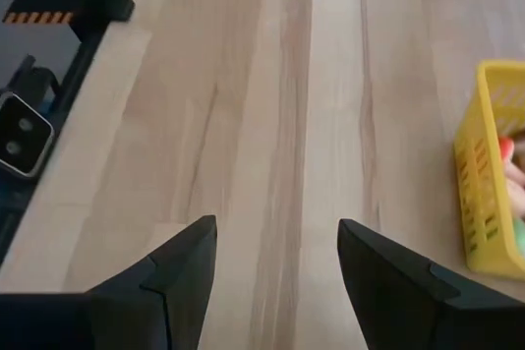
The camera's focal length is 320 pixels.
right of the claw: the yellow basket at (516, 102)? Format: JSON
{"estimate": true}
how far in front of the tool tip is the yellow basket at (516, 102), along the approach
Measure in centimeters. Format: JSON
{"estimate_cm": 8.9}
